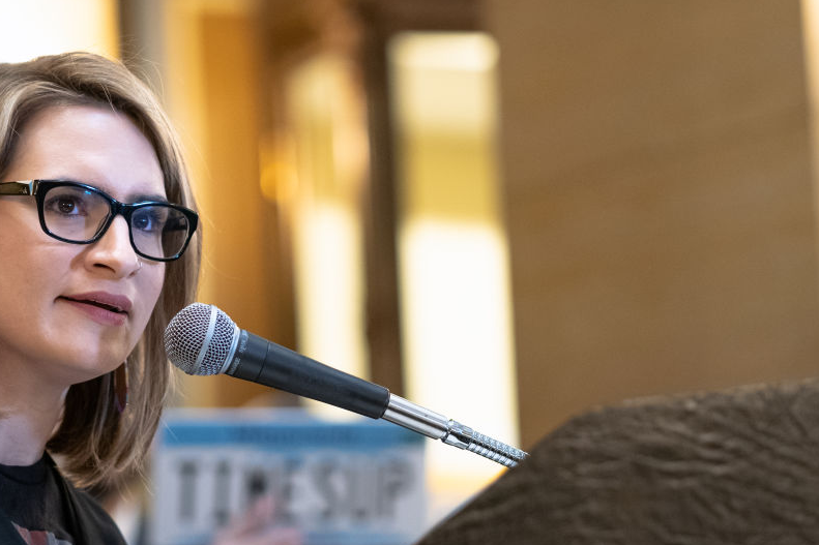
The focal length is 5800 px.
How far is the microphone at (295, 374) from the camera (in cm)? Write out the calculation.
Opposite edges: (177, 312), (512, 467)
True size parallel to the image plane ≈ 24.8 cm
Size in pixels = √((512 − 177)² + (467 − 312)²) = 369 px
Distance from the camera = focal length × true size ÷ size in pixels = 5800 × 24.8 ÷ 369 = 389.8 cm
